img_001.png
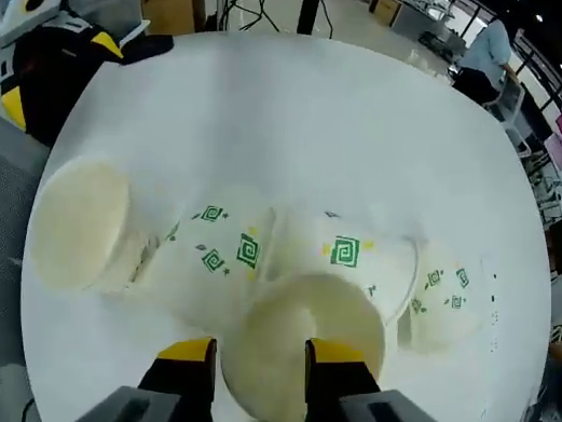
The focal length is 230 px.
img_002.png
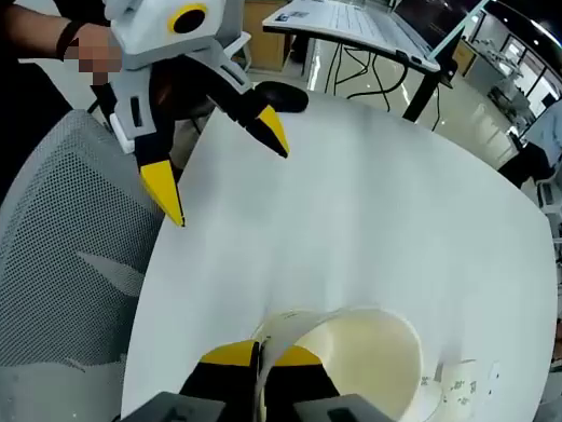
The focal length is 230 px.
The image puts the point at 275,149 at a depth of 0.206 m.
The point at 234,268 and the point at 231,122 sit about 0.225 m from each other.
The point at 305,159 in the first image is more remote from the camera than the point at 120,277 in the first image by 0.122 m.
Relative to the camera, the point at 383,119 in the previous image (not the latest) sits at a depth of 0.259 m.
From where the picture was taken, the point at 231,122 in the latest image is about 0.329 m away.
